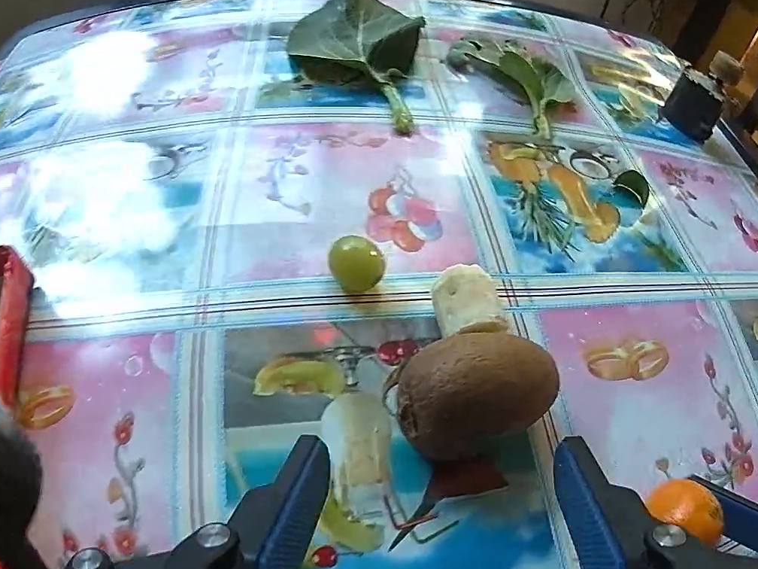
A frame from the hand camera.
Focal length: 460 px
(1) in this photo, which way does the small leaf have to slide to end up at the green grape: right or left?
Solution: left
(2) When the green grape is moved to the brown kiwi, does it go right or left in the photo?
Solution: right
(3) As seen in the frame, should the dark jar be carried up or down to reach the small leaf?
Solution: down
